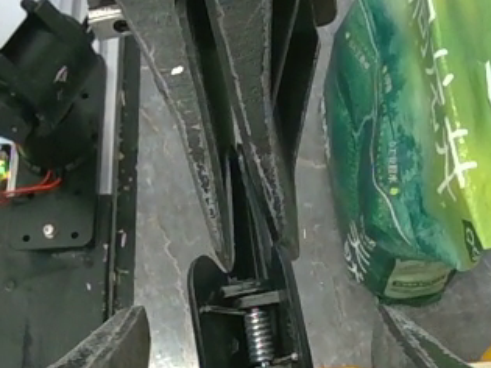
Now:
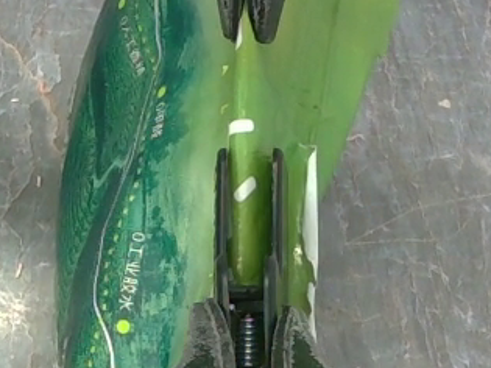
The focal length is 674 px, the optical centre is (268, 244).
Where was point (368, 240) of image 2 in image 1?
out of view
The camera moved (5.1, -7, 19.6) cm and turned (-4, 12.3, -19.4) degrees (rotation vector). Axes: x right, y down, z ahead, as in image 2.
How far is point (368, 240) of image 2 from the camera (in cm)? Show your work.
In image 1: out of view, so can't triangulate
Estimated depth ≈ 41.6 cm
